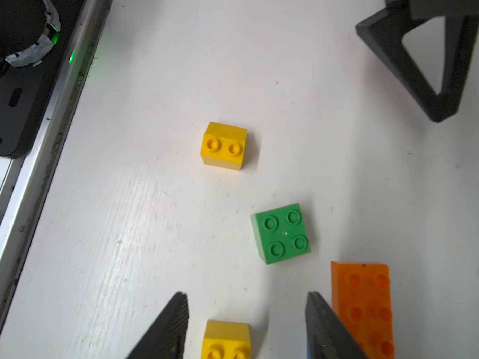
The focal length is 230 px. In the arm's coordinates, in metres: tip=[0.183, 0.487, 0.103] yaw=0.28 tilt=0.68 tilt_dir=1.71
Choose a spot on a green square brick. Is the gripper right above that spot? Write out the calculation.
Green square brick: at (280, 230)
Where the gripper would land: (233, 264)
Error right in the image: about 0.028 m
Error up in the image: about 0.026 m
Image right, in the arm's axes = (cos(yaw), sin(yaw)) = (cos(0.28), sin(0.28)) = (0.961, 0.276)
Image up, in the arm's axes = (-sin(yaw), cos(yaw)) = (-0.276, 0.961)
Move = error right * image right + error up * image up = 0.028 * (0.961, 0.276) + 0.026 * (-0.276, 0.961) = (0.020, 0.033) m
Goal = tip + move = (0.183, 0.487) + (0.020, 0.033) = (0.203, 0.520) m
Distance to move = sqrt(0.020^2 + 0.033^2) = 0.039 m
Lined up (within 0.02 m)? 0.039 >= 0.02, so no
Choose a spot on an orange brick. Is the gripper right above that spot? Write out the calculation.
Orange brick: at (360, 282)
Where the gripper would land: (233, 264)
Error right in the image: about 0.075 m
Error up in the image: about -0.003 m
Image right, in the arm's axes = (cos(yaw), sin(yaw)) = (cos(0.28), sin(0.28)) = (0.961, 0.276)
Image up, in the arm's axes = (-sin(yaw), cos(yaw)) = (-0.276, 0.961)
Move = error right * image right + error up * image up = 0.075 * (0.961, 0.276) + (-0.003) * (-0.276, 0.961) = (0.073, 0.018) m
Goal = tip + move = (0.183, 0.487) + (0.073, 0.018) = (0.256, 0.505) m
Distance to move = sqrt(0.073^2 + 0.018^2) = 0.075 m
Lined up (within 0.02 m)? 0.075 >= 0.02, so no
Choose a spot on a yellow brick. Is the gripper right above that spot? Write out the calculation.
Yellow brick: at (224, 139)
Where the gripper would land: (233, 264)
Error right in the image: about -0.009 m
Error up in the image: about 0.087 m
Image right, in the arm's axes = (cos(yaw), sin(yaw)) = (cos(0.28), sin(0.28)) = (0.961, 0.276)
Image up, in the arm's axes = (-sin(yaw), cos(yaw)) = (-0.276, 0.961)
Move = error right * image right + error up * image up = -0.009 * (0.961, 0.276) + 0.087 * (-0.276, 0.961) = (-0.033, 0.081) m
Goal = tip + move = (0.183, 0.487) + (-0.033, 0.081) = (0.150, 0.568) m
Distance to move = sqrt((-0.033)^2 + 0.081^2) = 0.087 m
Lined up (within 0.02 m)? 0.087 >= 0.02, so no
